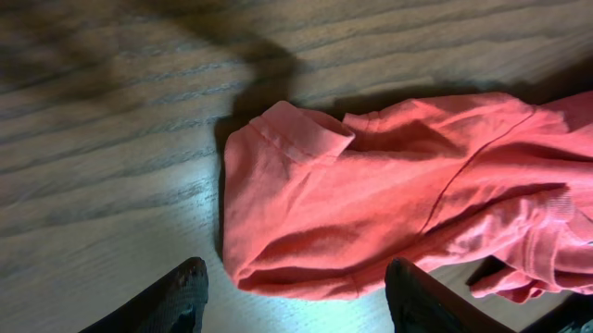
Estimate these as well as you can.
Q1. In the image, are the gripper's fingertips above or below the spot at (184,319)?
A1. above

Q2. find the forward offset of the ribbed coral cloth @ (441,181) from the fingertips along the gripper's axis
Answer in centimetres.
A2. 11.0

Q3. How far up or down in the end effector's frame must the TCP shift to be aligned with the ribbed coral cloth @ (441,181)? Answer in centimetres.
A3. 2.8 down

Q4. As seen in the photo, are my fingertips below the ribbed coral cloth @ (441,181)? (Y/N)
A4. Y

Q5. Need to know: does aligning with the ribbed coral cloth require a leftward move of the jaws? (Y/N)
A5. N

